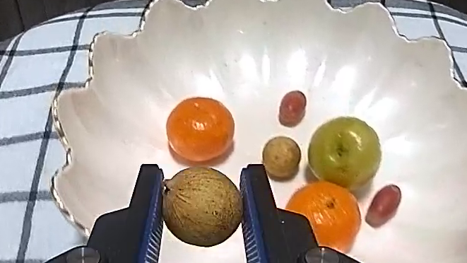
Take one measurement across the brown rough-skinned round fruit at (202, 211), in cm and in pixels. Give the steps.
Physical span ~ 2.1 cm
Edges: (202, 167), (202, 247)
Span in pixels = 247 - 167 = 80 px
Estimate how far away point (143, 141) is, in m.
0.295
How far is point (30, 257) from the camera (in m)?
0.236
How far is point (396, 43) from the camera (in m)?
0.320
